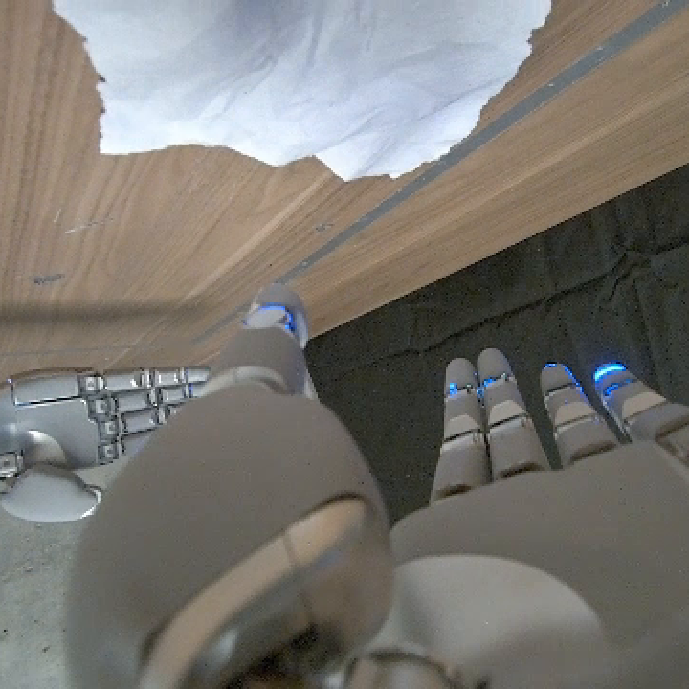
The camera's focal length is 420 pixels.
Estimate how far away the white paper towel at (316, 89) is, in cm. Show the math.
True size ≈ 20.5 cm
Edges: (100, 89), (500, 89)
Apparent size = 500 - 100 = 400 px
Distance = focal length · true size / apparent size = 420 · 20.5 / 400 = 21.5 cm
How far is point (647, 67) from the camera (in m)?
0.27
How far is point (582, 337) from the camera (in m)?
0.63
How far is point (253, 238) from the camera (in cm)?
37.1
